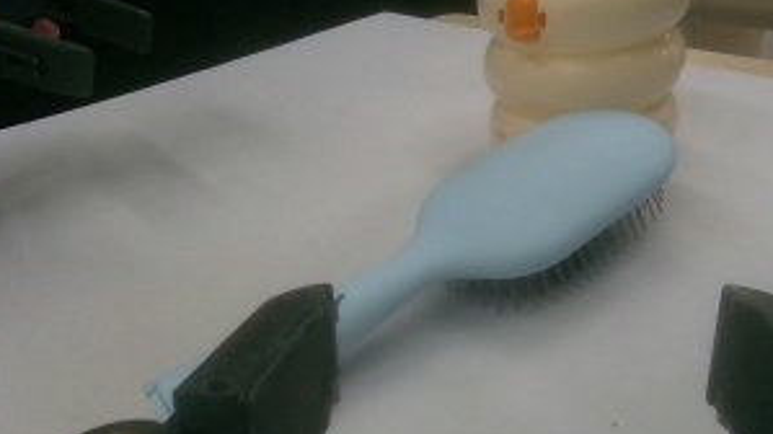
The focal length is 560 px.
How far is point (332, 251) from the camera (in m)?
0.263
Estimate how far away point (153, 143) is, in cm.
38.6
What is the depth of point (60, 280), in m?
0.265
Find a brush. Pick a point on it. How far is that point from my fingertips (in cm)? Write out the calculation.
Where the fingertips would meet: pixel (518, 324), depth ≈ 11.2 cm
Brush: pixel (546, 202), depth ≈ 21.1 cm
Ahead = object depth − fingertip depth = 21.1 − 11.2 = 9.9 cm
Right of the fingertips ≈ 1.8 cm
Down from the fingertips ≈ -3.8 cm
Total distance = √(ahead² + right² + down²) = √(9.9² + 1.8² + (-3.8)²) = 10.8 cm
